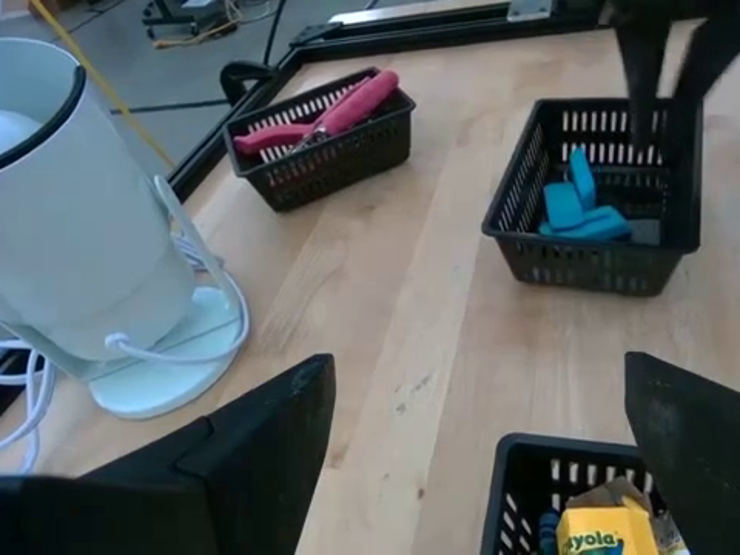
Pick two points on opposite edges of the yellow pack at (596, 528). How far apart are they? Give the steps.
Actual span: about 3.1 cm
Opposite edges: (558, 528), (649, 528)
Span in the image = 649 - 558 = 91 px
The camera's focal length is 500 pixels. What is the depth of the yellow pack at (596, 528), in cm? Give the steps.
Depth = focal length * actual span / span in the image = 500 * 3.1 / 91 = 17.0 cm
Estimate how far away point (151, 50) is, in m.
4.194
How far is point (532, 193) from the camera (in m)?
0.368
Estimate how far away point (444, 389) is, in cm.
28.7
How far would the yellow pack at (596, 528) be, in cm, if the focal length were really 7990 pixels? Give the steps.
Depth = focal length * actual span / span in the image = 7990 * 3.1 / 91 = 272.2 cm
